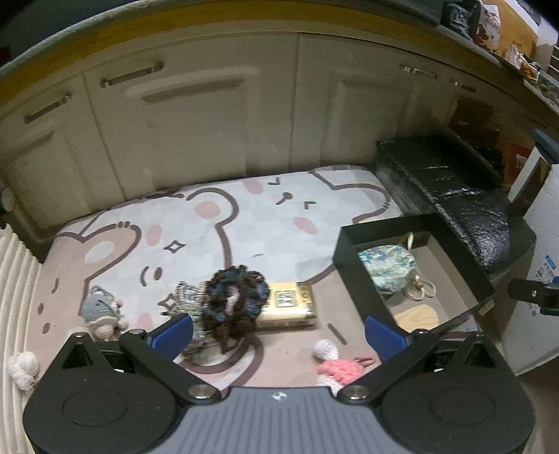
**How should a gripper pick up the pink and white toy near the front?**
Close gently around its body, since it looks soft and could be squashed or snagged.

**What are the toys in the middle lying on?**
a white patterned mat or cloth

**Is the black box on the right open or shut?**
It's open at the top, with a few things visible inside.

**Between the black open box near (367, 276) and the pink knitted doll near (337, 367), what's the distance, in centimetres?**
It's about 11.3 cm.

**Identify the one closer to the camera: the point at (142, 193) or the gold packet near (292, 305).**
The gold packet near (292, 305), I think.

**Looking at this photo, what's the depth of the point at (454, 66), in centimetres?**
About 37.2 cm.

